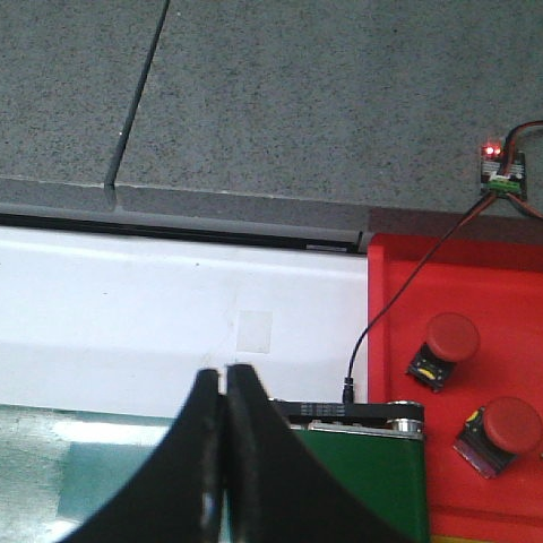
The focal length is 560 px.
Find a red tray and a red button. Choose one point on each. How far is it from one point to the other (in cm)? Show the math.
Red tray: pixel (523, 293), depth ~ 50.5 cm
Red button: pixel (513, 423), depth ~ 37.1 cm
Offset across the image ~ 11.0 cm
Depth offset = 50.5 - 37.1 = 13.4 cm
Straight-line distance = sqrt(offset across the image**2 + depth offset**2) = sqrt(11.0**2 + 13.4**2) = 17.3 cm
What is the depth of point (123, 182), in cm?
47.8
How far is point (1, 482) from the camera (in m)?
0.382
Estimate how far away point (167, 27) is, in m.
0.582
